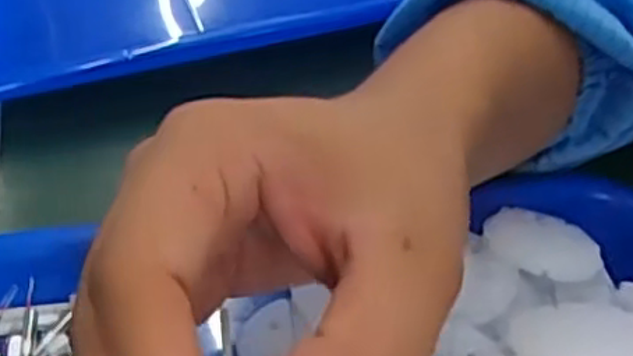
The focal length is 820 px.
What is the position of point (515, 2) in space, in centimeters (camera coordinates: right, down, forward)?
(6.8, -6.3, 30.1)

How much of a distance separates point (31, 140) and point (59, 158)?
0.015m

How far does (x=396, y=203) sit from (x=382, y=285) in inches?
1.06

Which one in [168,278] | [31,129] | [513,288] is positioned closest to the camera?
[168,278]

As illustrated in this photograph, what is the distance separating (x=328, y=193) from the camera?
0.202 meters

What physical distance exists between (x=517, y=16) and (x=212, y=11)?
16.3 cm

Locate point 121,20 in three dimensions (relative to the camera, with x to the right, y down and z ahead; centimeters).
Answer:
(-10.0, -8.1, 40.8)

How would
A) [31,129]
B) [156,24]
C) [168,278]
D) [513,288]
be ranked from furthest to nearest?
[156,24], [31,129], [513,288], [168,278]

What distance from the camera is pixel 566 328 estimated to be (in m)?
0.292

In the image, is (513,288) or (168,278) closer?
(168,278)

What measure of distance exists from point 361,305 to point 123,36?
0.260m

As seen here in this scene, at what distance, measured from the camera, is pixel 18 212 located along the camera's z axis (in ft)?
1.059

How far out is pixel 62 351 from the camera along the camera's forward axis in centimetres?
28.3

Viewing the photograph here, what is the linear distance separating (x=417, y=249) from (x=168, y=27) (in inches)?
9.67

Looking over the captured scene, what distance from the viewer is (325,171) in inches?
8.02

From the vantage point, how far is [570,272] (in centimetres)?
30.5

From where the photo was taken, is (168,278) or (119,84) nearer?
(168,278)

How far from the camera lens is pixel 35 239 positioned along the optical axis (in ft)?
0.937

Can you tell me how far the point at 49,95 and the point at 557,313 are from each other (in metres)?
0.223

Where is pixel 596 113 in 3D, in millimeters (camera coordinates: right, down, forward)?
(101, -25, 327)

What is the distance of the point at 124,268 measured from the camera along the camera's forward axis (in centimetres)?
17.1

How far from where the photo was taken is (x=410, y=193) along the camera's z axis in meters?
0.217

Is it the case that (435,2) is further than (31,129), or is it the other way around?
(31,129)
